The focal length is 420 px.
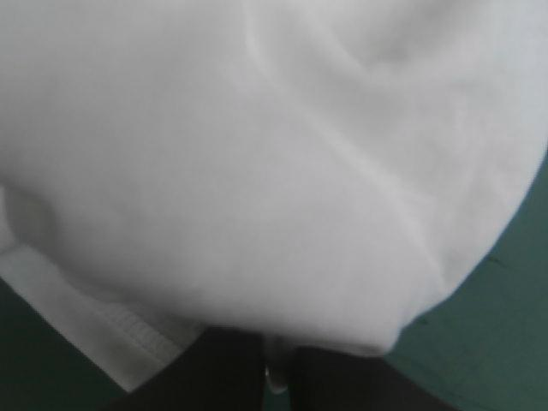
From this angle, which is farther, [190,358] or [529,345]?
[529,345]

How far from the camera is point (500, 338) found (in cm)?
10.8

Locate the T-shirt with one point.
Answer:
(257,155)

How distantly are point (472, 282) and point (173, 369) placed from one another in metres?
0.074

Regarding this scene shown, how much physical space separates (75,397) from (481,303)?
11.1cm

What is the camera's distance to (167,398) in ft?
0.199

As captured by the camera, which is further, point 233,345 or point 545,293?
point 545,293

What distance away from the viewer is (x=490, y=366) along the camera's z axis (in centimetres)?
11.1

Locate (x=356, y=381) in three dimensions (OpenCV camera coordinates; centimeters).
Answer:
(1.3, 3.1, 6.7)

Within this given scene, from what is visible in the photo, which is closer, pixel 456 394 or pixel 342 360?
pixel 342 360

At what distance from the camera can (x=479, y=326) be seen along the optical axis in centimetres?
10.7

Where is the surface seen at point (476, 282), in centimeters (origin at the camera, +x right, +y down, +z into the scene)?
(5.0, 2.4, 10.4)

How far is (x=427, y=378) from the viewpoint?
0.113 m

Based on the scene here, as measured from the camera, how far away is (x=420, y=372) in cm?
11.2

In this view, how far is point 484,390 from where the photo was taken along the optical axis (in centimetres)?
11.3

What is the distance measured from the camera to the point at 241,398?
0.201 ft
